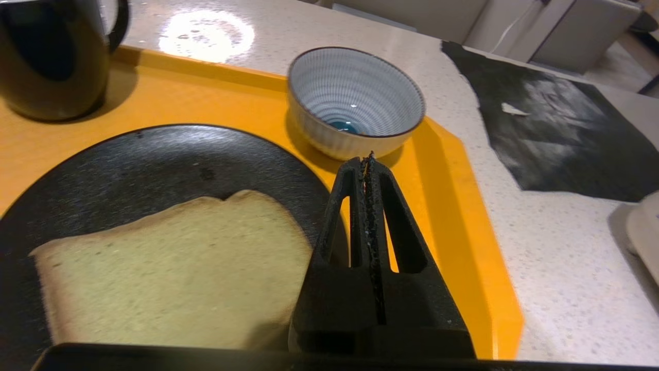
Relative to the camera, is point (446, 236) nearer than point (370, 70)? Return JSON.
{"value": true}

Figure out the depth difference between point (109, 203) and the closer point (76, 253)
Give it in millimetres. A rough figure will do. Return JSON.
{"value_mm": 36}

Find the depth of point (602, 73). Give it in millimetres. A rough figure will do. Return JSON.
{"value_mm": 2357}

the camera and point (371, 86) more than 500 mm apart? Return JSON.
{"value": false}

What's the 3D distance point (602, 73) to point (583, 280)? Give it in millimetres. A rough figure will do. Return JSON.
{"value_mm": 2863}

